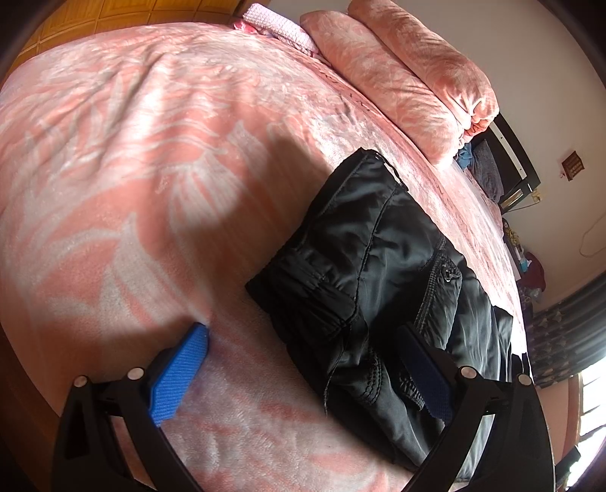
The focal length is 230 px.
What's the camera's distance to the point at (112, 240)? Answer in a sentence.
The point at (112, 240) appears at a camera distance of 86 mm.
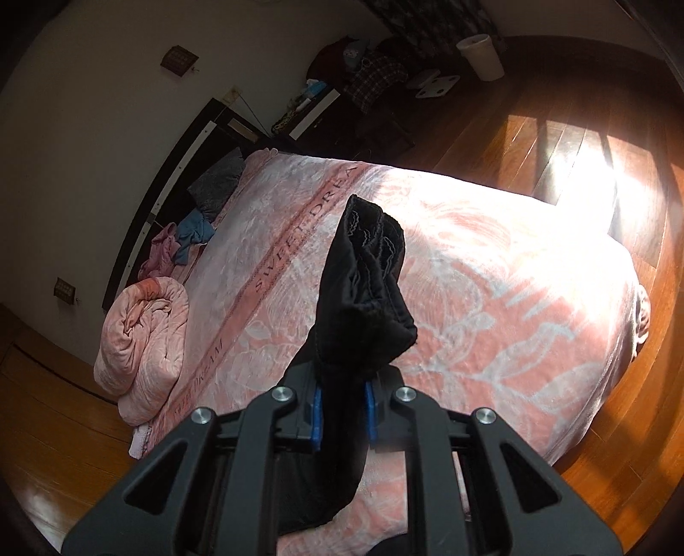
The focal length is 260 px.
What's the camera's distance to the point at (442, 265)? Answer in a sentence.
The point at (442, 265) appears at a camera distance of 286 mm.
